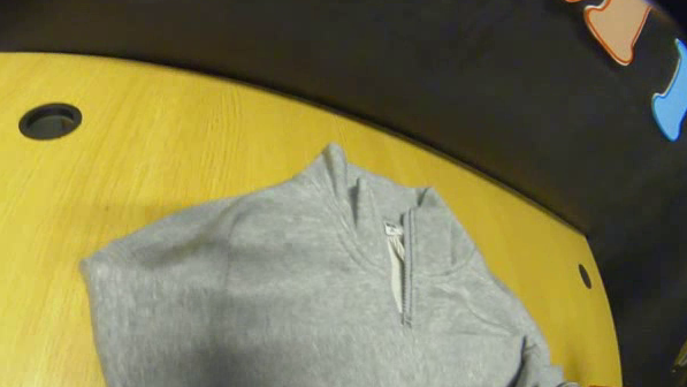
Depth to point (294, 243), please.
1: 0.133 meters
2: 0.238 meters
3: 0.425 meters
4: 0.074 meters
2

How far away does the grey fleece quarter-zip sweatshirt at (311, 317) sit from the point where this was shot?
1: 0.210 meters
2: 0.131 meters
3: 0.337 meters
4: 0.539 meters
1

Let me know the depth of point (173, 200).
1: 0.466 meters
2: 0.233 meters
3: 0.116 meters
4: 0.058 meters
2

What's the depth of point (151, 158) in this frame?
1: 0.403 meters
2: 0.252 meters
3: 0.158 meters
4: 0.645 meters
2

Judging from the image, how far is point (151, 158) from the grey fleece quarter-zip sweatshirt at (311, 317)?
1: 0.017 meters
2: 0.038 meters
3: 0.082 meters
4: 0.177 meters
4

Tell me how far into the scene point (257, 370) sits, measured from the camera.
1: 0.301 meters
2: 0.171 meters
2

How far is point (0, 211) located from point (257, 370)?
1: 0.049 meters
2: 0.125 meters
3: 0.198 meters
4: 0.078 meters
3

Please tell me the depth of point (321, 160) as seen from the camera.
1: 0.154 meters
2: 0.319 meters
2

